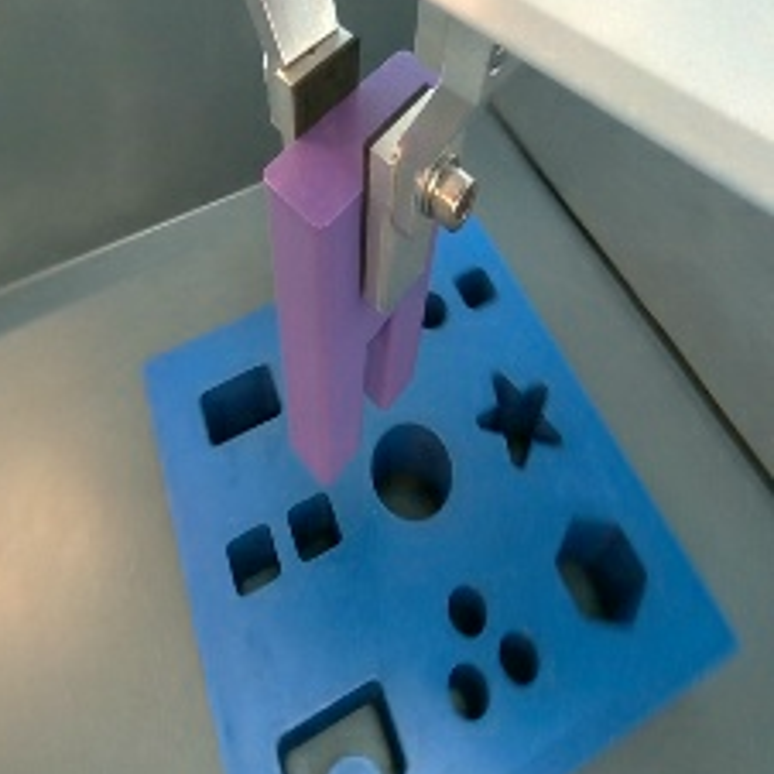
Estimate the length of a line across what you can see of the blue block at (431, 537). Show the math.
Real span ≈ 22.7 cm
Opposite edges: (196, 633), (624, 459)
Span in the image = √((624 − 196)² + (633 − 459)²) = 462 px
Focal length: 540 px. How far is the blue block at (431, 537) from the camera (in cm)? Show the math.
Depth = focal length × real span ÷ span in the image = 540 × 22.7 ÷ 462 = 26.5 cm
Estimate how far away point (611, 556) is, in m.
0.28
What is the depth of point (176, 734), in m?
0.27
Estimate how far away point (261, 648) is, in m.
0.24
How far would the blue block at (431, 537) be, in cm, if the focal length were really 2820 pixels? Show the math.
Depth = focal length × real span ÷ span in the image = 2820 × 22.7 ÷ 462 = 138.6 cm
